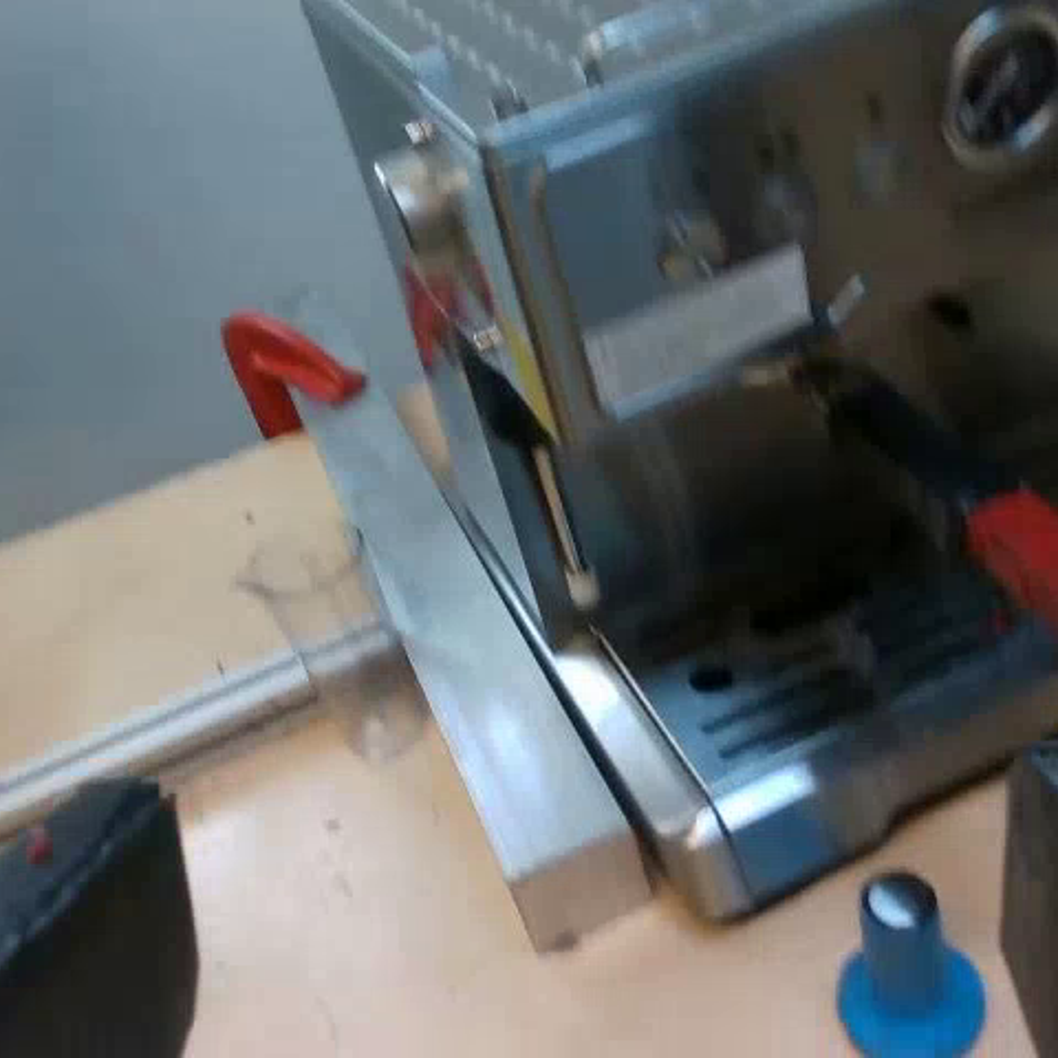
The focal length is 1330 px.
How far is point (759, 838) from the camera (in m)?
0.495
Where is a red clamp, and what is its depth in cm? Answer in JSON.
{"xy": [283, 364], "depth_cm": 81.4}
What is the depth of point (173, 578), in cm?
77.5
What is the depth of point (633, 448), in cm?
53.9
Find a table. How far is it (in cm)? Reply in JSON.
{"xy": [106, 640], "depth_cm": 74.5}
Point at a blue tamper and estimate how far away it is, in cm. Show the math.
Location: (907, 970)
Edge pixels: (845, 964), (973, 964)
Apparent size = 973 - 845 = 128 px
Real size ≈ 4.4 cm
Depth = focal length * real size / apparent size = 1330 * 4.4 / 128 = 45.7 cm
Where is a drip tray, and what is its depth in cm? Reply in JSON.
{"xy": [834, 706], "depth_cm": 51.9}
